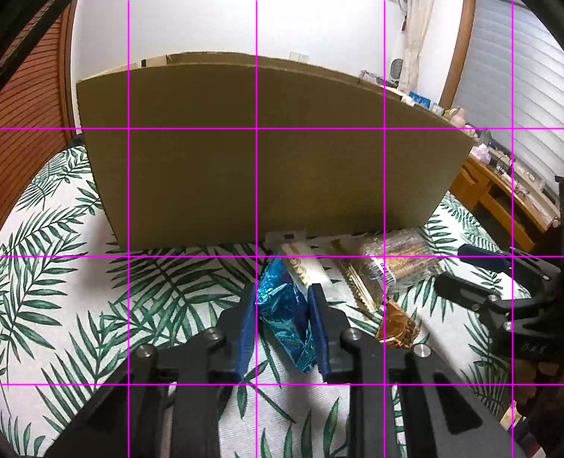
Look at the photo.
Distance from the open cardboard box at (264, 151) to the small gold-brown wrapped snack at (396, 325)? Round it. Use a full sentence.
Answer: As the crow flies, the small gold-brown wrapped snack at (396, 325) to the open cardboard box at (264, 151) is 13 cm.
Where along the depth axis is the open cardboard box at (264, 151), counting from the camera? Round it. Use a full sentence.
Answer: The distance from the camera to the open cardboard box at (264, 151) is 12 cm.
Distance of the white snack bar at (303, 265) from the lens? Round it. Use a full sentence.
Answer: As far as I can tell, the white snack bar at (303, 265) is 15 cm from the camera.
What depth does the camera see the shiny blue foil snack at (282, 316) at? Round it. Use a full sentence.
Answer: Seen from the camera, the shiny blue foil snack at (282, 316) lies at a depth of 11 cm.
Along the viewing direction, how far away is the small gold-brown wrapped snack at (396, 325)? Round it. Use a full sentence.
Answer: The z-distance from the camera to the small gold-brown wrapped snack at (396, 325) is 12 cm.
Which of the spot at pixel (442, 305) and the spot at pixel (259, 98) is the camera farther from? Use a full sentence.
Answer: Between the spot at pixel (442, 305) and the spot at pixel (259, 98), the one lying at greater depth is the spot at pixel (442, 305).
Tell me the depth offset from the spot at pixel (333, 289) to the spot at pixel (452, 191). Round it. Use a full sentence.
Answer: Seen from the camera, the spot at pixel (452, 191) lies further off than the spot at pixel (333, 289) by about 96 cm.
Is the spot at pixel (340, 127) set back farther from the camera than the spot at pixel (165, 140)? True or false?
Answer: True
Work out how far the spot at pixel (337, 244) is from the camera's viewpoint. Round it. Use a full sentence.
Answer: The depth at the spot at pixel (337, 244) is 18 cm.
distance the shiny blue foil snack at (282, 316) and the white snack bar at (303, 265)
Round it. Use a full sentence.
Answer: A straight line from the shiny blue foil snack at (282, 316) to the white snack bar at (303, 265) would be 4 cm long.
